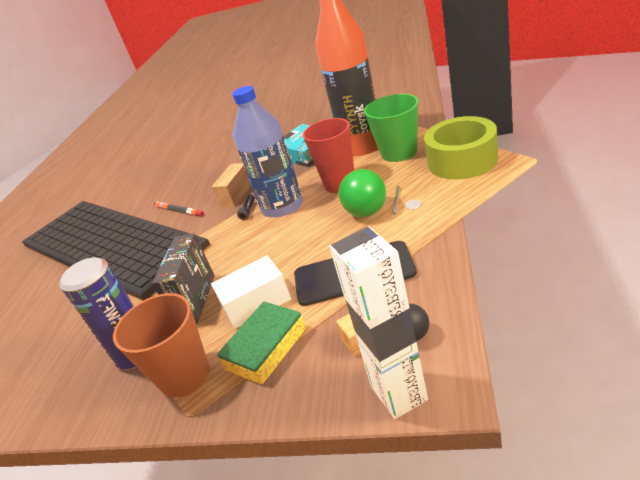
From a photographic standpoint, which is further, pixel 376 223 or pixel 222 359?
pixel 376 223

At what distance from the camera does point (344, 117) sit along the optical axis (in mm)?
876

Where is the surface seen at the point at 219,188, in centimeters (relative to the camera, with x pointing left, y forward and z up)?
(16.1, 86.6, 8.3)

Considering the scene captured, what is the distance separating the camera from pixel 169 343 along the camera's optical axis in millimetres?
526

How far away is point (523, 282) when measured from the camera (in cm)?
183.4

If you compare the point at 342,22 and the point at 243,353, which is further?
the point at 342,22

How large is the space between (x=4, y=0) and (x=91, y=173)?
346.4cm

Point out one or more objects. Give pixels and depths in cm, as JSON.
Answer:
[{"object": "cup", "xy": [394, 129], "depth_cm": 82.2}, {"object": "bottle", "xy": [265, 156], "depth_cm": 76.1}]

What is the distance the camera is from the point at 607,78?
9.352 ft

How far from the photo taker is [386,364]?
45.3 centimetres

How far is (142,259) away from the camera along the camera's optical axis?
787 millimetres

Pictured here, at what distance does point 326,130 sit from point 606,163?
1861 millimetres

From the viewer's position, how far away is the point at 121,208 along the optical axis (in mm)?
979

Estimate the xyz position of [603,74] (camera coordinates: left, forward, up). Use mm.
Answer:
(-1524, 2898, 890)

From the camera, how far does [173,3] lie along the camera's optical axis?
4165 mm

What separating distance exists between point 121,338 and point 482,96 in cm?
234.2

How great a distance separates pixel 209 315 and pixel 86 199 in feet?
1.696

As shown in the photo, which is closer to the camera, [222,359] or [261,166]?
[222,359]
